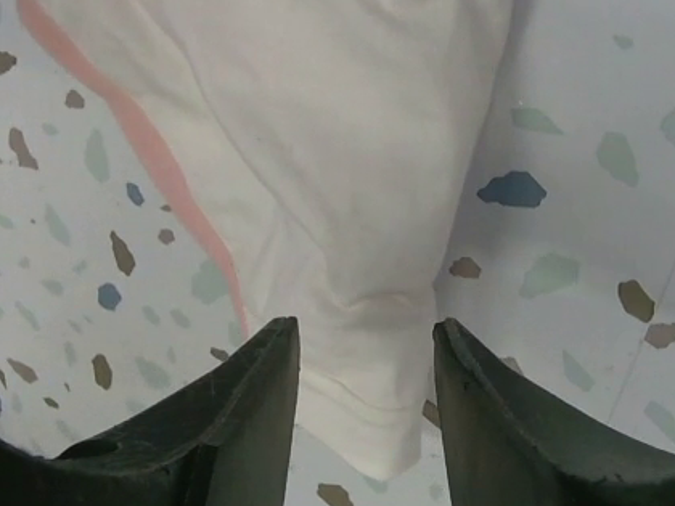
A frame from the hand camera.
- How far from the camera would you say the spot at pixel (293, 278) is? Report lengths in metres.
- I'd say 0.205m.
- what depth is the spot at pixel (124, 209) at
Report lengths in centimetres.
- The camera is 26.0cm from the spot at pixel (124, 209).
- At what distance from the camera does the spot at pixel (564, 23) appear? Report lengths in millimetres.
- The camera is 161mm from the spot at pixel (564, 23).
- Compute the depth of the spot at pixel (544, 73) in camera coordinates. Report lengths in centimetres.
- 16.8cm.
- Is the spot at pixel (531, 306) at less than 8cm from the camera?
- No.
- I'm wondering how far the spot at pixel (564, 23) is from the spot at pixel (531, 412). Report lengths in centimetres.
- I get 11.5cm.
